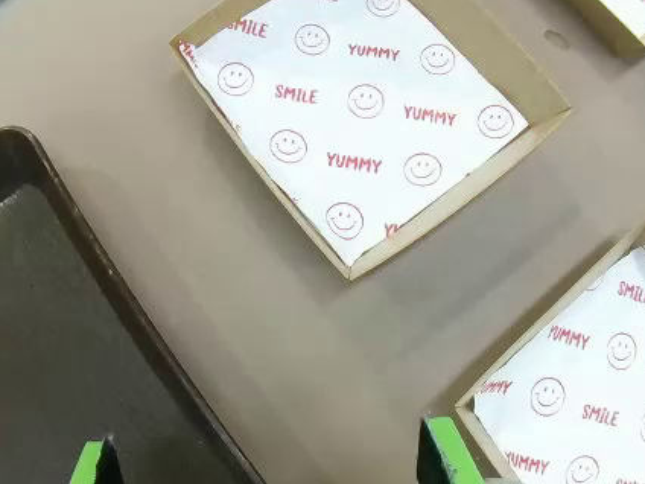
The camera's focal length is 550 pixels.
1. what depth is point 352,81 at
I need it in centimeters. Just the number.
27.0
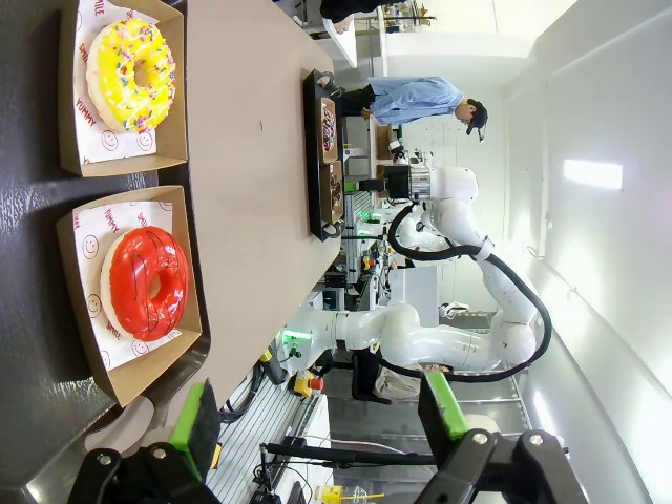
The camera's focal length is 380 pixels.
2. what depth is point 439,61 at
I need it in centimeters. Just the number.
402.1
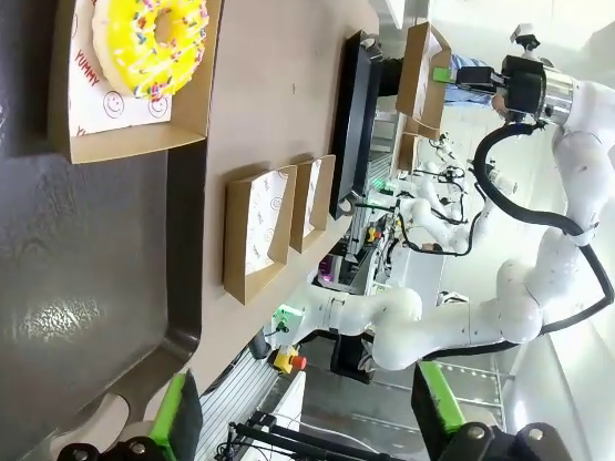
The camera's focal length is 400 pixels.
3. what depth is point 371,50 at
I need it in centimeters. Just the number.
87.4
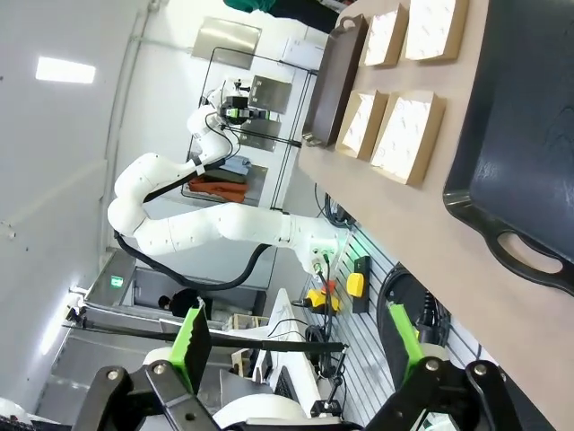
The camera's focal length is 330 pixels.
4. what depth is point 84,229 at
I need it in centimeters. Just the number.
343.7
